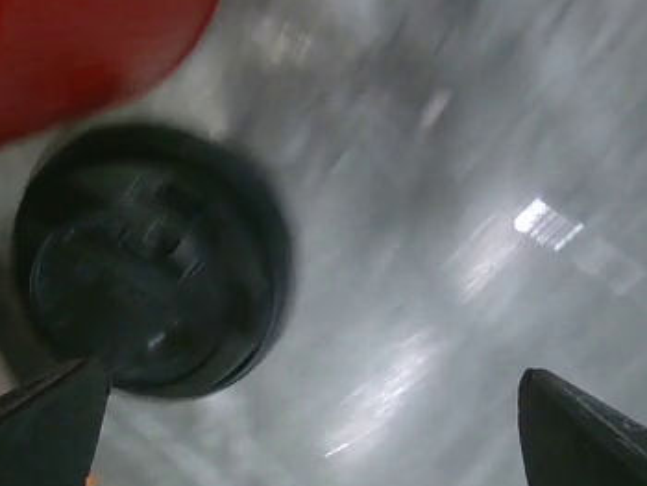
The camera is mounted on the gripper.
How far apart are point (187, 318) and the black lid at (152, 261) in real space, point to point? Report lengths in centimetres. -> 2.1 cm.
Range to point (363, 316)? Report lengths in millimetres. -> 240 mm.
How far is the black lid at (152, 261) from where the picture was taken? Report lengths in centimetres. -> 21.8 cm.
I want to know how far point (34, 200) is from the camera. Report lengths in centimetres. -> 22.1 cm.
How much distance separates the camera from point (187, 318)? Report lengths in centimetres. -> 22.2 cm.
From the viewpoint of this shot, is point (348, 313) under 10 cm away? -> No.
